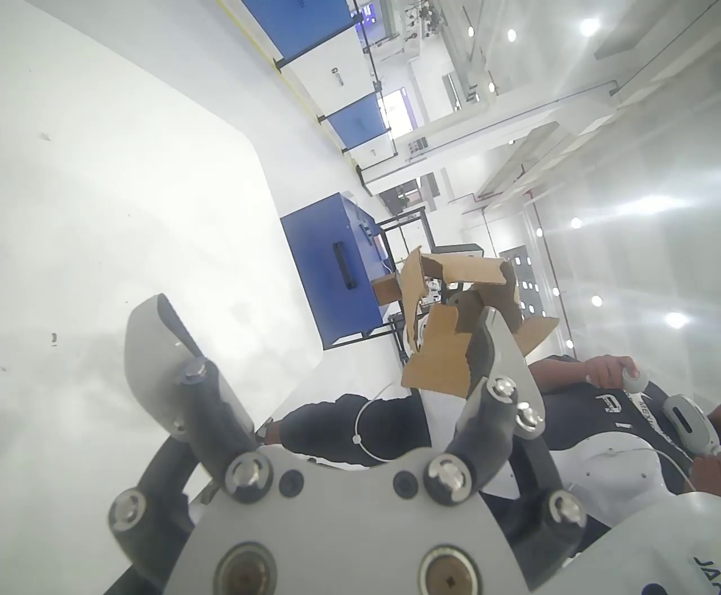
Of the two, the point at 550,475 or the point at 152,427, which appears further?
the point at 152,427

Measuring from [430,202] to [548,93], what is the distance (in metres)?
3.125

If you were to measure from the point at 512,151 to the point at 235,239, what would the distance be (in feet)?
23.781

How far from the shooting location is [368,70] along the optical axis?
3.637 meters

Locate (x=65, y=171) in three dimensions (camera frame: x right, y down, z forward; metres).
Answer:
(-0.300, -0.133, 0.258)

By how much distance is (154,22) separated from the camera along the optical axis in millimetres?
1433

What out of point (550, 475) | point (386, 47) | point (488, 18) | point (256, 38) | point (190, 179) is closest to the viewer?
point (550, 475)

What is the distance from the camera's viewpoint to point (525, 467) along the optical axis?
2.88 inches

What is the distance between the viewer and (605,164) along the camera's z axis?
14.135 feet

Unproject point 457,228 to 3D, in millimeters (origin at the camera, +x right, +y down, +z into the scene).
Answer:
(2821, -1824, 7066)

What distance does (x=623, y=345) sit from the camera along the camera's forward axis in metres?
4.707

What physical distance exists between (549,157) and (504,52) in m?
2.177

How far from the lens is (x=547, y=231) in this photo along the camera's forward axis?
20.310 feet

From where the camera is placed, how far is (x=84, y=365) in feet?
0.764

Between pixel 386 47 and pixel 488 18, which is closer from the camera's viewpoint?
pixel 488 18

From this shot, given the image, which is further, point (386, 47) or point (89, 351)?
point (386, 47)

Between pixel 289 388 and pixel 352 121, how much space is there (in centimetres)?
510.0

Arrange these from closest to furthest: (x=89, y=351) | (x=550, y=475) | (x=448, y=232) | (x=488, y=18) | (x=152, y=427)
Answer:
1. (x=550, y=475)
2. (x=89, y=351)
3. (x=152, y=427)
4. (x=488, y=18)
5. (x=448, y=232)

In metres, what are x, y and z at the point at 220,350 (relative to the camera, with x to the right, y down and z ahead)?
(-0.191, 0.077, 0.392)

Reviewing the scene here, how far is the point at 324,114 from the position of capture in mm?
4198

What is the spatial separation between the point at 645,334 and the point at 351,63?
20.691 ft

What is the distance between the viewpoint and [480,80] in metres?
4.927

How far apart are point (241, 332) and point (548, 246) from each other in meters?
7.728
